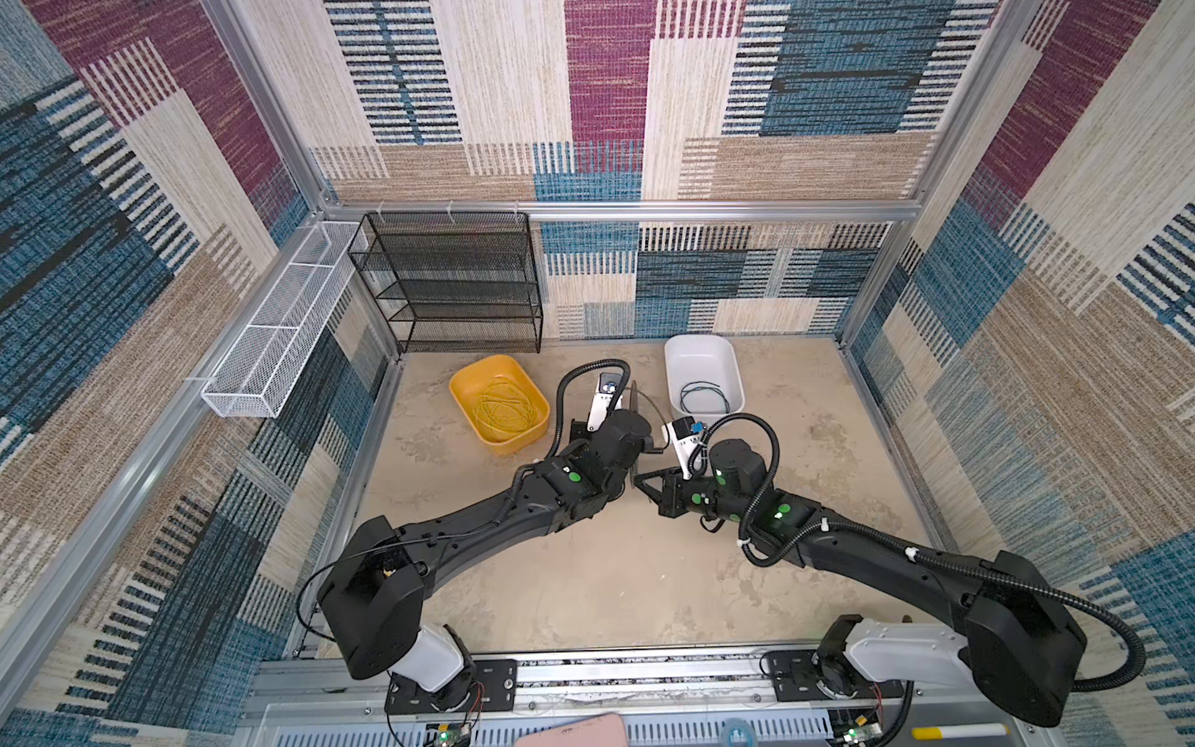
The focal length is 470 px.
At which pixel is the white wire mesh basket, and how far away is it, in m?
(260, 373), 0.717 m
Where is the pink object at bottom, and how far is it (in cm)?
(603, 729), 68.8 cm
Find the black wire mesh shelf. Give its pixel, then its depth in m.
(444, 281), 1.126 m
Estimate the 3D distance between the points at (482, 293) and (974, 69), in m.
1.042
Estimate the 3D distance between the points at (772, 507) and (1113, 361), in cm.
48.2
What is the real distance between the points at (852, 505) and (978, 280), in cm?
47.0
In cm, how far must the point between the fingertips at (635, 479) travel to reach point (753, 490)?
22.6
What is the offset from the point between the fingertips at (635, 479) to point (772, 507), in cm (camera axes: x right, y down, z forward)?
17.1, 0.7, -15.7
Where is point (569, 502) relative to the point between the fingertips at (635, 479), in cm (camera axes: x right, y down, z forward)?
-9.4, -1.7, -23.2
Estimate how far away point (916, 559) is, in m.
0.488
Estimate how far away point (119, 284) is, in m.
0.555
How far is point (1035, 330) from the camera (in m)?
0.729
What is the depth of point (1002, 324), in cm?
79.0
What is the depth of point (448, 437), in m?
1.043
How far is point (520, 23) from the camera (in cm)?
73.4
